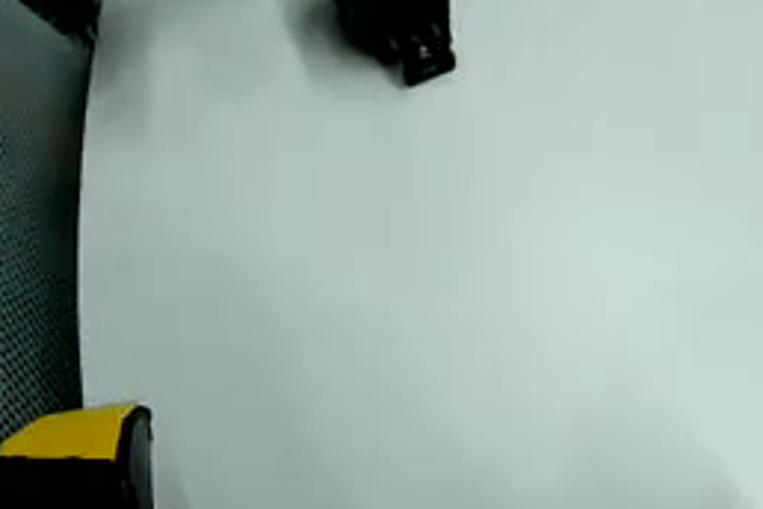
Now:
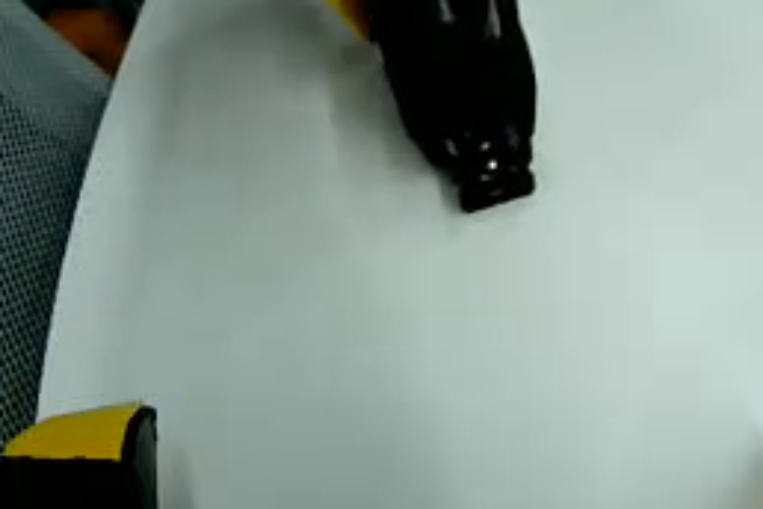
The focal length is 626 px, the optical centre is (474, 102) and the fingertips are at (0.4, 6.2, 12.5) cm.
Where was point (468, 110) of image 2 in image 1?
[407, 19]
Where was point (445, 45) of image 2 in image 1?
out of view
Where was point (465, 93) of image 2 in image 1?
[404, 6]
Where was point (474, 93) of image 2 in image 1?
[410, 5]
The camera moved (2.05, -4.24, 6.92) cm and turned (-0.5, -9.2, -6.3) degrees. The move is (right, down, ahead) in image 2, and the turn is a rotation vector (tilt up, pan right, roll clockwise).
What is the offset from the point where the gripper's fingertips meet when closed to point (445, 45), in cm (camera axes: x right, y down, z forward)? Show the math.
In image 1: out of view, so can't triangulate
Depth ≈ 19.0 cm
Right of the camera = (x - centre x) * depth / focal length = (445 - 474) * 19.0 / 626 = -0.9 cm
Down from the camera = (y - centre y) * depth / focal length = (45 - 102) * 19.0 / 626 = -1.7 cm
Offset = (right, down, depth) - fingertips = (-0.9, -1.7, 19.0) - (0.4, 6.2, 12.5) = (-1.3, -7.9, 6.5) cm
Is that point where the fingertips would close? no
